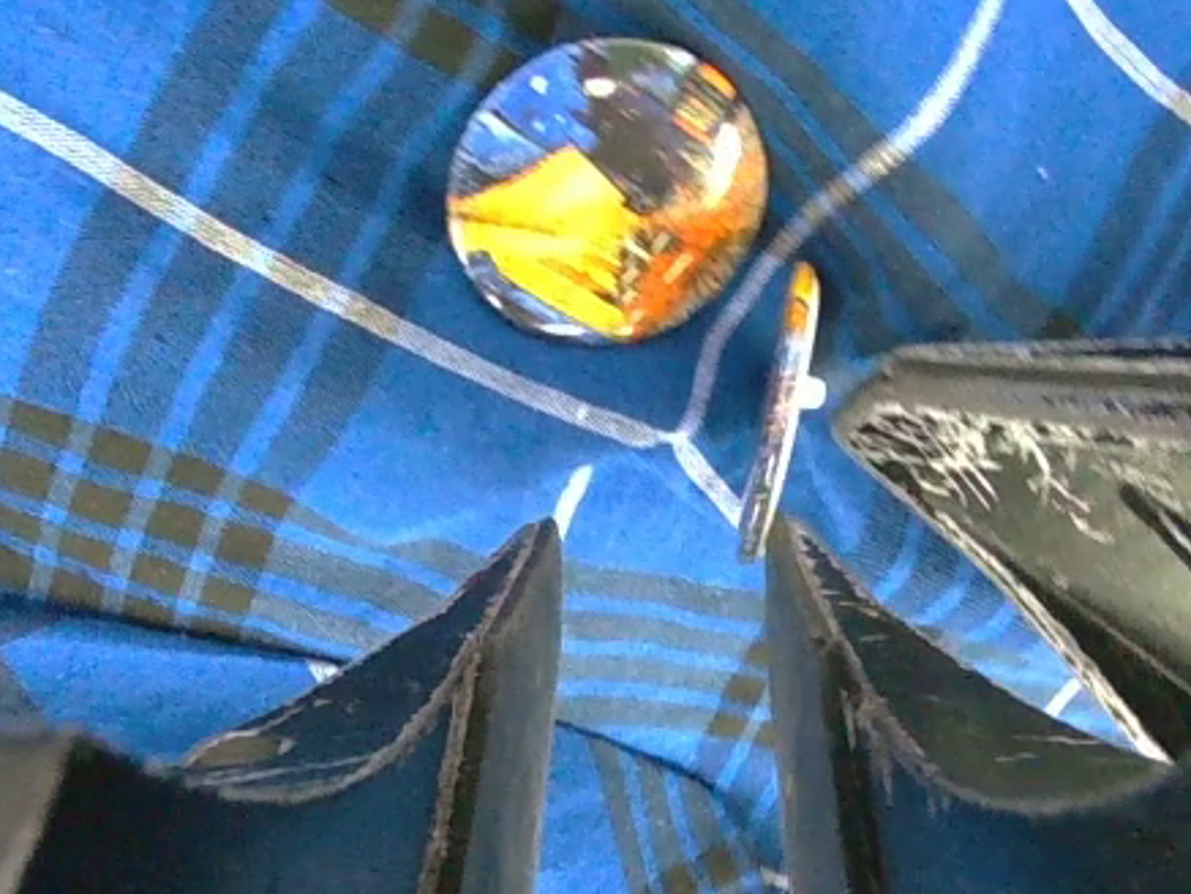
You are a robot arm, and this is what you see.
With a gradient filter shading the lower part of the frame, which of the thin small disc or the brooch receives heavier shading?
The thin small disc

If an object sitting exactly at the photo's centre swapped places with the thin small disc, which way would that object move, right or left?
Right

